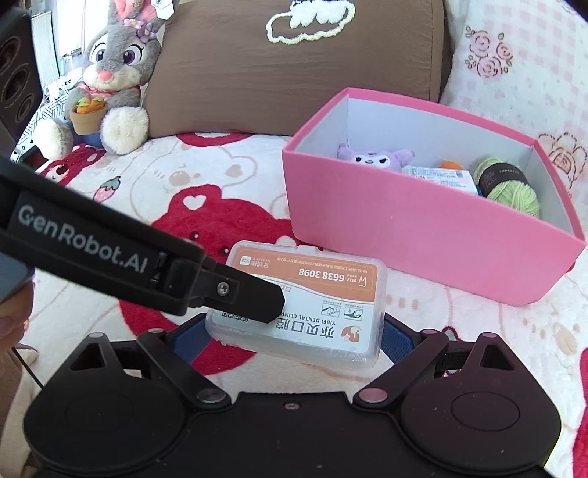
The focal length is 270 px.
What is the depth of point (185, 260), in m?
0.06
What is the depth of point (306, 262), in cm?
13.4
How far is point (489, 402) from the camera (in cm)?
4.3
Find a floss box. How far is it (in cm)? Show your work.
Location: (309, 305)
Edge pixels: (288, 357), (310, 246)
Apparent span = √((310 − 288)² + (357 − 246)²) = 113 px
Real span ≈ 5.6 cm
Distance from the camera = focal length × real span / apparent span = 270 × 5.6 / 113 = 13.4 cm
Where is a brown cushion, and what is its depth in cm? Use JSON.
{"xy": [294, 70], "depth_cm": 34.8}
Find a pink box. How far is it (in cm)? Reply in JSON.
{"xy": [423, 235], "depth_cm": 21.1}
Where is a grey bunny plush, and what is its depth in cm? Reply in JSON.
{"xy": [110, 73], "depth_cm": 39.4}
